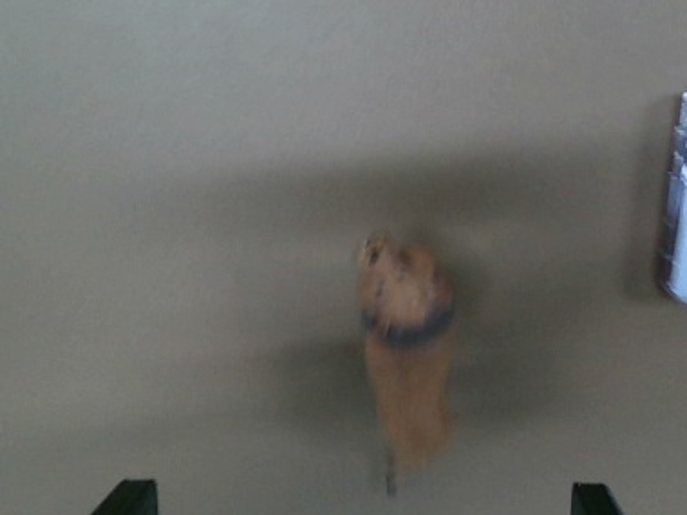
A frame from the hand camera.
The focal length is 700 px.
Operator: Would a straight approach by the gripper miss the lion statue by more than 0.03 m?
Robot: nope
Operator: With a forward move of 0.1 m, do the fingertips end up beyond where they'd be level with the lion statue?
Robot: yep
